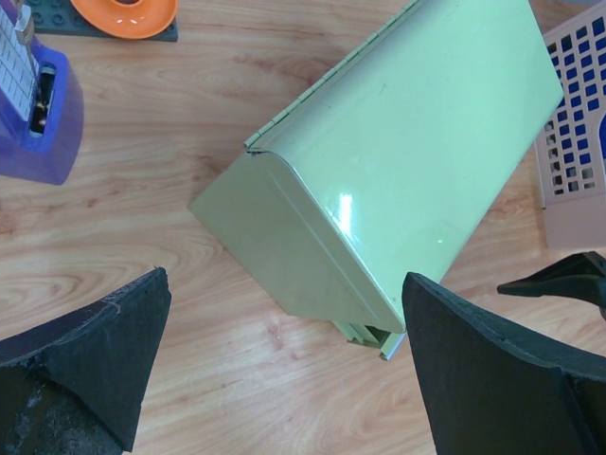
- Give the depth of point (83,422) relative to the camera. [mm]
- 84mm
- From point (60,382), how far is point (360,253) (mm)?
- 181mm
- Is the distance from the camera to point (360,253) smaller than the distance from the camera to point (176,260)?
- yep
